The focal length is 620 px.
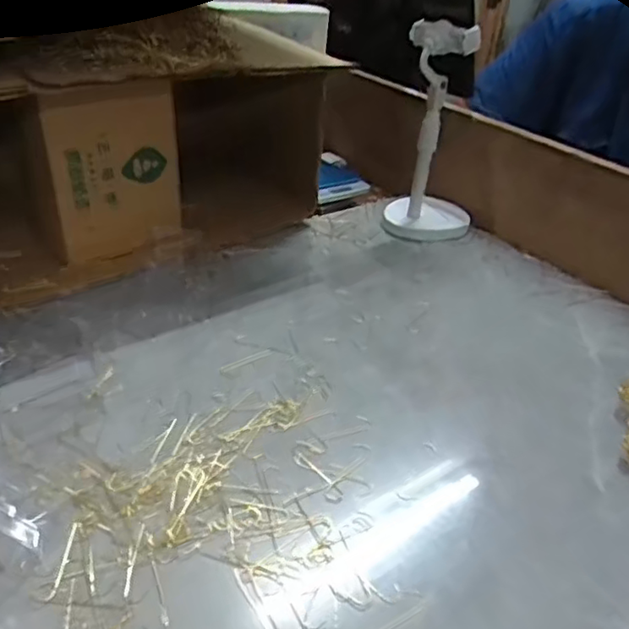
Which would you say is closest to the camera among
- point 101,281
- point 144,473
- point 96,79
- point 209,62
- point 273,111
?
point 144,473

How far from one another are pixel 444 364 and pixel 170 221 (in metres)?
0.391

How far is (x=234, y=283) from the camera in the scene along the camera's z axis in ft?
2.320

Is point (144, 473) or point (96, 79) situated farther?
point (96, 79)

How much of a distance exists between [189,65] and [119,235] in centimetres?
22.5

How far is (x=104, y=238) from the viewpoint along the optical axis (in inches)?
28.61

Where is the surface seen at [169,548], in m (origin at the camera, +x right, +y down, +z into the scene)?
(-0.097, 0.157, 0.415)

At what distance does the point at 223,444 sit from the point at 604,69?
1.138 meters

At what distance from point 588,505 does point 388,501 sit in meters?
0.160

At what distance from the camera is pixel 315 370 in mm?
593

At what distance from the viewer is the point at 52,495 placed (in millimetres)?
445

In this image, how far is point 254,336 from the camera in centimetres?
63.3

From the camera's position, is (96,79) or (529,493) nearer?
(529,493)

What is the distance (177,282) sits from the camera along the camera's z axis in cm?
70.3

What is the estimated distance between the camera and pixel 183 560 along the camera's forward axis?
1.342 feet

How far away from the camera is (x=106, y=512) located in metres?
0.437

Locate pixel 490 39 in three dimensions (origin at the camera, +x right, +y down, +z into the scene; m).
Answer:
(0.470, -0.734, 1.652)

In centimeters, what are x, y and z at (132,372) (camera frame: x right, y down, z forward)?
(-16.8, 5.3, 57.0)

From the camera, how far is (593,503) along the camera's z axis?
1.593ft

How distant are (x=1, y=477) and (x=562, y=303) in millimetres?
615

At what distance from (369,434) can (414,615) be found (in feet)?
0.528

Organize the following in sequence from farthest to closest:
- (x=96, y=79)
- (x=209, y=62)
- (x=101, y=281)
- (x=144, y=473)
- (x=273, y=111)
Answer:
(x=273, y=111)
(x=101, y=281)
(x=209, y=62)
(x=96, y=79)
(x=144, y=473)

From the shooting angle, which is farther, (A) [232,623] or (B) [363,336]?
(B) [363,336]
